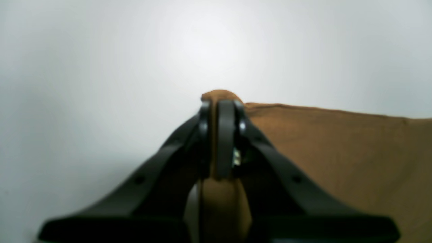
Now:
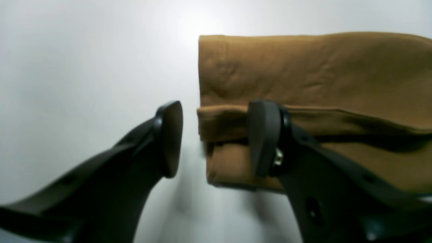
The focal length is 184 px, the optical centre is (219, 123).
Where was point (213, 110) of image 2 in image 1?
moved
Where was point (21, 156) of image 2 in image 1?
out of view
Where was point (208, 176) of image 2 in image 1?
out of view
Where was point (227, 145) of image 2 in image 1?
out of view
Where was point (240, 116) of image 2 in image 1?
moved
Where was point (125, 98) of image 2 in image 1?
out of view
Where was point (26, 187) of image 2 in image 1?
out of view
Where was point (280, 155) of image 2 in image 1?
on the gripper
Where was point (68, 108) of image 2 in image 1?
out of view
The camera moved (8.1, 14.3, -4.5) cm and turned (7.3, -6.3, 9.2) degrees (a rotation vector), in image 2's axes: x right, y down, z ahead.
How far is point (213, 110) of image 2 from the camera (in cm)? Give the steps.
Same point in image 1: it moved, so can't triangulate
Depth by eye ≈ 12.1 cm
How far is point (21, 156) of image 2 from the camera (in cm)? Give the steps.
Same point in image 1: out of view, so can't triangulate
Depth by eye ≈ 15.9 cm
